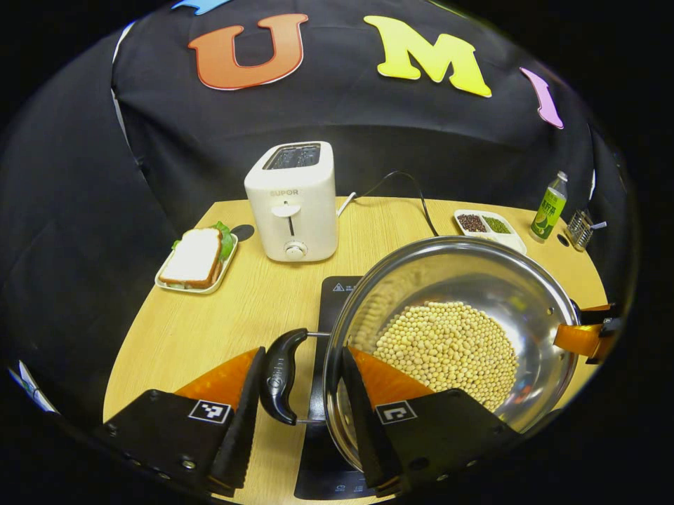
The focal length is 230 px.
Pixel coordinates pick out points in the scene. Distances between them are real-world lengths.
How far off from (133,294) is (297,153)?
61.6 cm

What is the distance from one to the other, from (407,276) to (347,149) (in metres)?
0.427

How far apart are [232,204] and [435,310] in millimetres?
509

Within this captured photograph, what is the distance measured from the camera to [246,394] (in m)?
0.078

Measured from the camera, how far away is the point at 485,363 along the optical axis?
0.540 feet

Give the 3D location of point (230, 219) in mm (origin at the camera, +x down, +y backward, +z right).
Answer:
(-85, -451, -233)

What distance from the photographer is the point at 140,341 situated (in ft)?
0.676

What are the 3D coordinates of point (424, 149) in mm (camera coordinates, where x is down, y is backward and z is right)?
(-299, -491, 232)

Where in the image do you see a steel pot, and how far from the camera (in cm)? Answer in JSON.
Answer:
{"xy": [467, 280], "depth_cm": 21.9}

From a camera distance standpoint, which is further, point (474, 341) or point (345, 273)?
point (345, 273)

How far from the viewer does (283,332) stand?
0.835ft

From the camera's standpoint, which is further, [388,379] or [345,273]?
[345,273]

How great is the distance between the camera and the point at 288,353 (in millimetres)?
122

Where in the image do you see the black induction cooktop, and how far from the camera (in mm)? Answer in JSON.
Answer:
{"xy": [335, 300], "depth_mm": 246}

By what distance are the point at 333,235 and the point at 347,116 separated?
347 millimetres

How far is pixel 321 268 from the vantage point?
34.5cm

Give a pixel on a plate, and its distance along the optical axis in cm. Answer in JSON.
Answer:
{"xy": [207, 290], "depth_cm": 27.9}

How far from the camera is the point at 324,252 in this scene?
0.340m

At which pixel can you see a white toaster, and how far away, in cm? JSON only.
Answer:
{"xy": [291, 203], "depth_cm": 26.5}

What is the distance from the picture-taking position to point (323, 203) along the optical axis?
27.8 centimetres

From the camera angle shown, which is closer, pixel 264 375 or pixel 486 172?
pixel 264 375
